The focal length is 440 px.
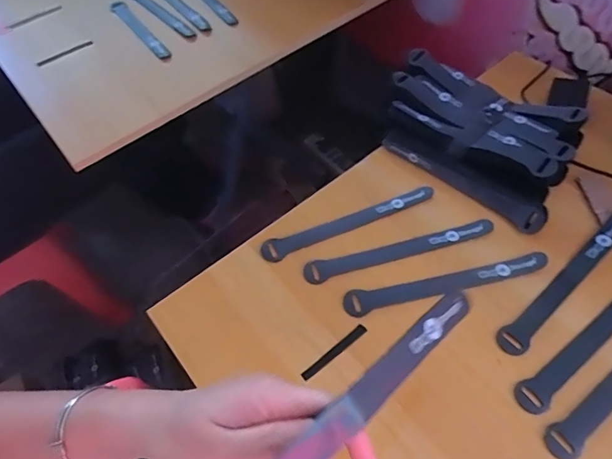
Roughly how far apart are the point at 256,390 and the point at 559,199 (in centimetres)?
40.1

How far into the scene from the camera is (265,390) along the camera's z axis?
0.774 ft

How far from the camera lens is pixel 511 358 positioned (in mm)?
381

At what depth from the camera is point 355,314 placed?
42.0cm

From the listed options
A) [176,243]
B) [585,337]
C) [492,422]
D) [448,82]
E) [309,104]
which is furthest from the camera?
[176,243]

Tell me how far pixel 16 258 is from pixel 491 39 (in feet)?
2.941

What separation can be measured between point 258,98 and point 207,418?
1.089 metres

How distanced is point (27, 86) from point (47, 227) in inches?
21.32

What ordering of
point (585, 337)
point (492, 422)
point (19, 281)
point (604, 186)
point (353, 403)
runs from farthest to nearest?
point (19, 281), point (604, 186), point (585, 337), point (492, 422), point (353, 403)

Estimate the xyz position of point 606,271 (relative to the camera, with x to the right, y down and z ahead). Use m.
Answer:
(0.290, 0.041, 0.424)

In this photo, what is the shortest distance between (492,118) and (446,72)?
0.099m

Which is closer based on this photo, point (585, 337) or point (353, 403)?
point (353, 403)

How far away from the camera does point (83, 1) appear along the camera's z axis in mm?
948

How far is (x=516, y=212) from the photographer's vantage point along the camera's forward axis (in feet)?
1.504

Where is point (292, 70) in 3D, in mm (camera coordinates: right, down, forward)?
(-34, -413, 1160)

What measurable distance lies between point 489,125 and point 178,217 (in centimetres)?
114.6

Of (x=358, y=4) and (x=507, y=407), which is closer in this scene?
(x=507, y=407)

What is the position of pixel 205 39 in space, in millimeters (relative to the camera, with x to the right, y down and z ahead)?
(-156, -294, 693)

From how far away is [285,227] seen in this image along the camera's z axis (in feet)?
1.589

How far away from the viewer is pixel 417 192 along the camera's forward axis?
1.634 feet

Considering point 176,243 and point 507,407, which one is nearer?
point 507,407

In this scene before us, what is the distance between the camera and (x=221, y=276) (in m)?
0.463

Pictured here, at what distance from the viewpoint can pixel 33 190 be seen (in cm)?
75.8
